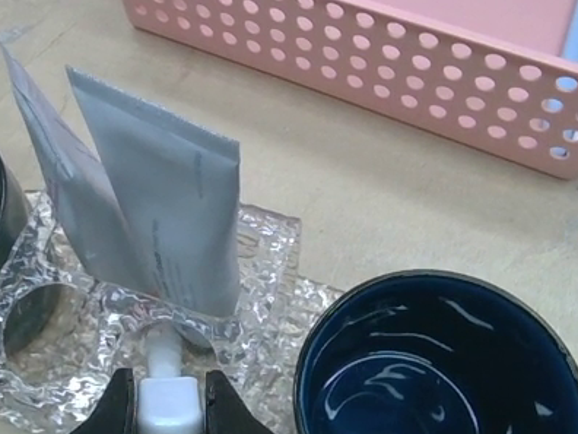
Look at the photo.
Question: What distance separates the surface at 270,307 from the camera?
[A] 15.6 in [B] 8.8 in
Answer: B

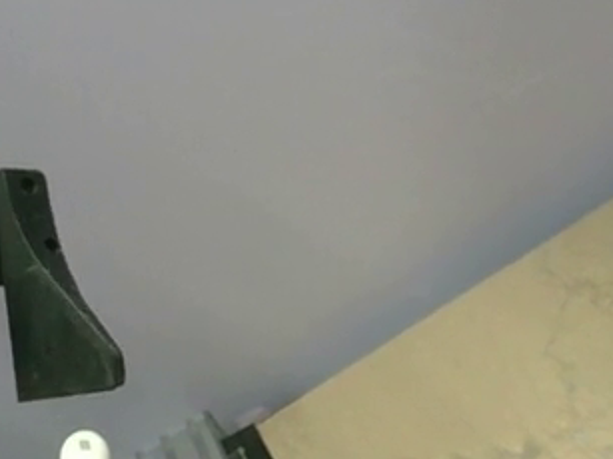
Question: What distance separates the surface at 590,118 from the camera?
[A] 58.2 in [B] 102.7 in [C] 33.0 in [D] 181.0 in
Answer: C

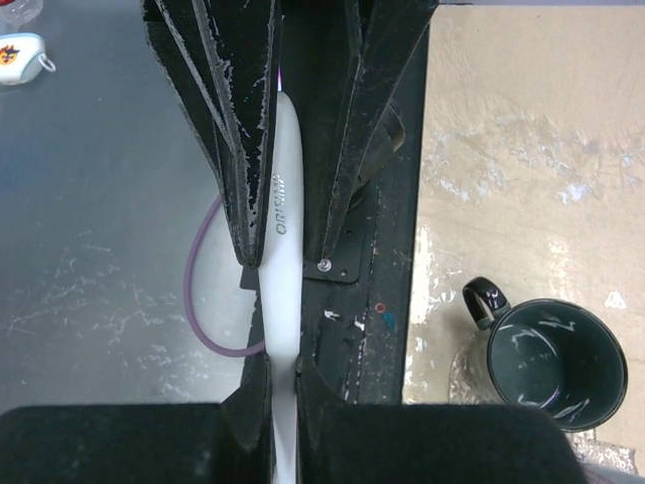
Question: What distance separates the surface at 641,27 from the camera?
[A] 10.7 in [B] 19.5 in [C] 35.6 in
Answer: B

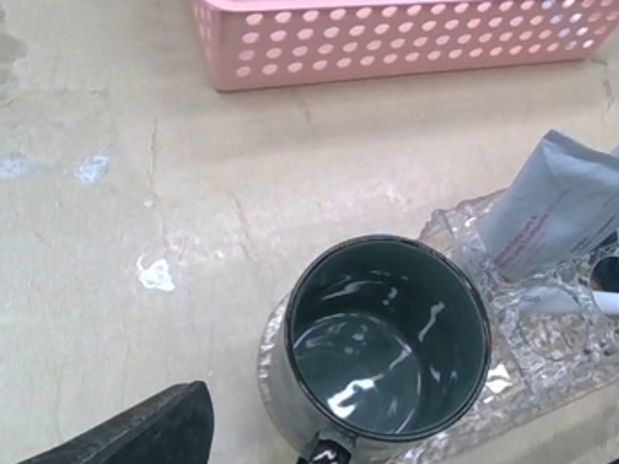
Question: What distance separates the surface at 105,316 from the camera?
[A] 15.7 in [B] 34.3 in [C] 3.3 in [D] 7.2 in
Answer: A

